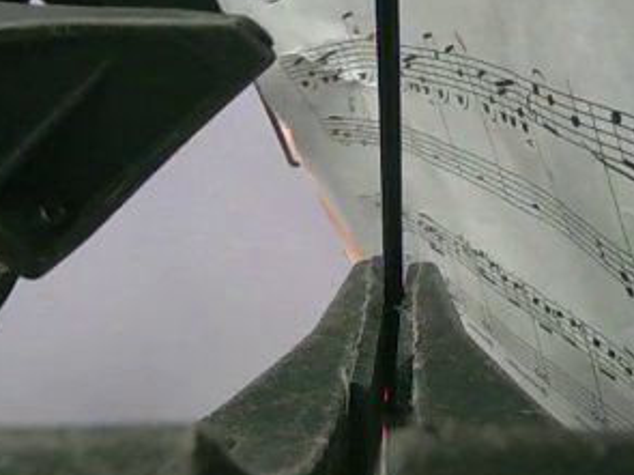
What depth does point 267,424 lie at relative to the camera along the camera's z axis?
81mm

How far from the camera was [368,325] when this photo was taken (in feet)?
0.363

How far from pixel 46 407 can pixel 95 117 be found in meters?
0.709

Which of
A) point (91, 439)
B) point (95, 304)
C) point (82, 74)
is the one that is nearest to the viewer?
point (91, 439)

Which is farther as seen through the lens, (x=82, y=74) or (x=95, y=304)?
(x=95, y=304)

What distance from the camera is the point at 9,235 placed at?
0.204 metres

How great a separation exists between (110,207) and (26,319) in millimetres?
630

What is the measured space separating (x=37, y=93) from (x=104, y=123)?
0.61 inches

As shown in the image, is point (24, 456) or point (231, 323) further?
point (231, 323)

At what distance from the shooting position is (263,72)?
0.669ft

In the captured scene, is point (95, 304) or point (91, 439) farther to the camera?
point (95, 304)

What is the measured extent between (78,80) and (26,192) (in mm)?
33

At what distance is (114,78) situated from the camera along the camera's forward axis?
0.630 feet

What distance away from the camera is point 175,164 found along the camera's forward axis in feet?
2.500

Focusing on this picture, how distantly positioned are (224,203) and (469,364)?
0.704 m

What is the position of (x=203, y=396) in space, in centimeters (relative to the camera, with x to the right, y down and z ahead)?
(-11.2, 15.9, 88.9)

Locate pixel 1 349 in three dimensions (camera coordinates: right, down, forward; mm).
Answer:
(-280, 98, 810)

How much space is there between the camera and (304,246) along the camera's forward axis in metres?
0.833

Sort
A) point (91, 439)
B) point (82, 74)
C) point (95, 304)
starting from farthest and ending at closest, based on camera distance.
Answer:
point (95, 304) → point (82, 74) → point (91, 439)

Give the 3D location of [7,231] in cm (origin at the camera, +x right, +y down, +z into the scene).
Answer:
(-7.0, -0.2, 20.4)

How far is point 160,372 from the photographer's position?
0.863 meters

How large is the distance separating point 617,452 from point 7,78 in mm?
187

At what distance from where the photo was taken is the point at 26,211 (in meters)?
0.208
